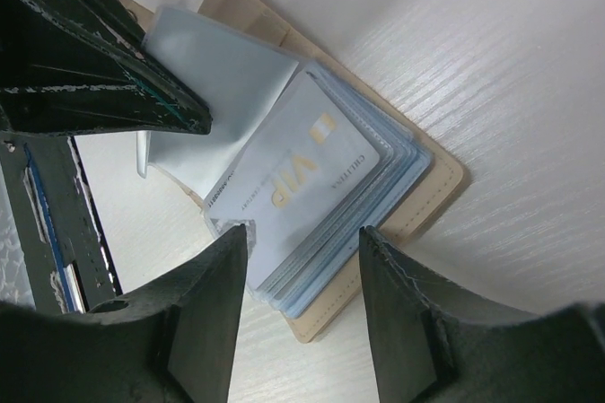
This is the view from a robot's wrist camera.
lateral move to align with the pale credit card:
right: 0.2 centimetres
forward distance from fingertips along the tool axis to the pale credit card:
3.3 centimetres
